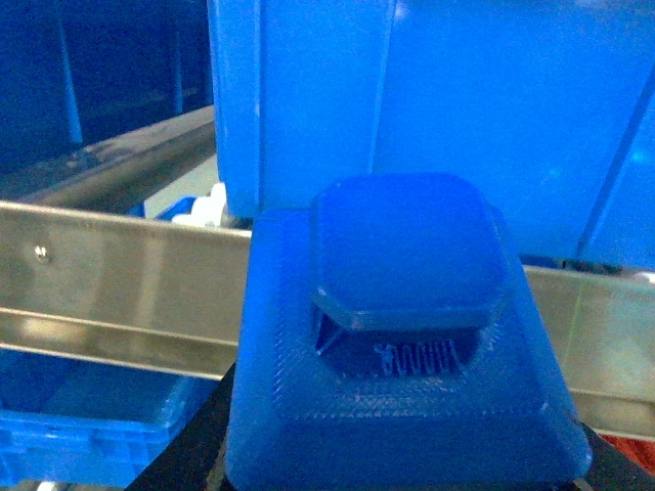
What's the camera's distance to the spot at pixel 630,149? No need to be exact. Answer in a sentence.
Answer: The camera is 225 millimetres from the spot at pixel 630,149.
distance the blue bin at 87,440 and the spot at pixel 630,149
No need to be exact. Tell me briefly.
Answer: About 734 millimetres apart.
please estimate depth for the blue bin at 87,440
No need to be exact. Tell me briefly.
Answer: 608 millimetres.
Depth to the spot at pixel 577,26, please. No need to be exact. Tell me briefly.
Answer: Somewhere near 197 millimetres.
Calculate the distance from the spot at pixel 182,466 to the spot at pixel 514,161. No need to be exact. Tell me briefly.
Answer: Looks like 225 millimetres.
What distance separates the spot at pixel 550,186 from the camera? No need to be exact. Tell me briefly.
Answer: Roughly 238 millimetres from the viewpoint.
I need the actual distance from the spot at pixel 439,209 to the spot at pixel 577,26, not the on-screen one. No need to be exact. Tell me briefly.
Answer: Roughly 191 millimetres.
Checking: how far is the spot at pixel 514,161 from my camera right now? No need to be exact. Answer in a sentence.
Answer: It's roughly 231 millimetres from the lens.
